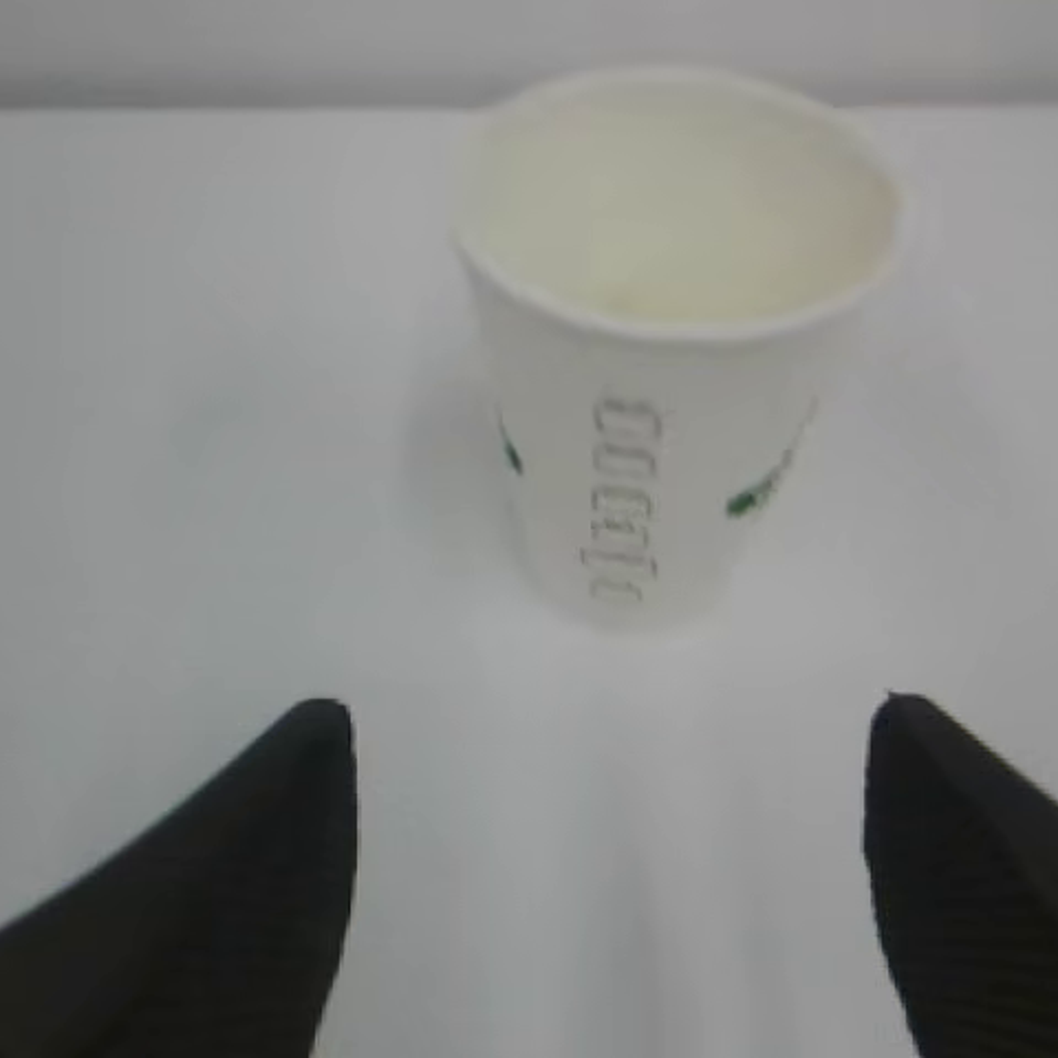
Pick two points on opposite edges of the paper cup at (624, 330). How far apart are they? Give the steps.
True size ≈ 11.3 cm
Endpoints: (526, 545), (740, 78)
Size in the image = √((740 − 526)² + (545 − 78)²) = 514 px
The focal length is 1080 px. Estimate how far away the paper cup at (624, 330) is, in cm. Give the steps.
Distance from the camera = focal length × true size ÷ size in the image = 1080 × 11.3 ÷ 514 = 23.7 cm
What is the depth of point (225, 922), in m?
0.081
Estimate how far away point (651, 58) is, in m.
0.444
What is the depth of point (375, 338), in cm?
34.3
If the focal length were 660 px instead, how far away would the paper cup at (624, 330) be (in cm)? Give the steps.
Distance from the camera = focal length × true size ÷ size in the image = 660 × 11.3 ÷ 514 = 14.5 cm
